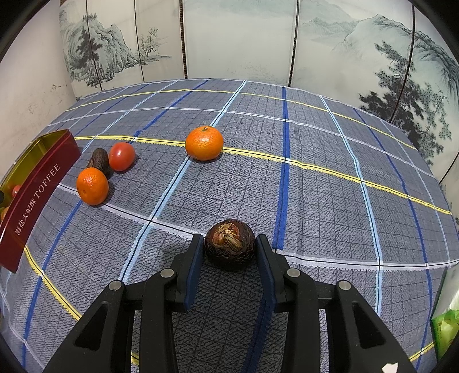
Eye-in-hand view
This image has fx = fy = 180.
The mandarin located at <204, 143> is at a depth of 17 centimetres.
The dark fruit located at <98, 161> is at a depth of 15 centimetres.
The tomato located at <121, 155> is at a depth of 16 centimetres.
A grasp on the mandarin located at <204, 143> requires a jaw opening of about 4 centimetres.
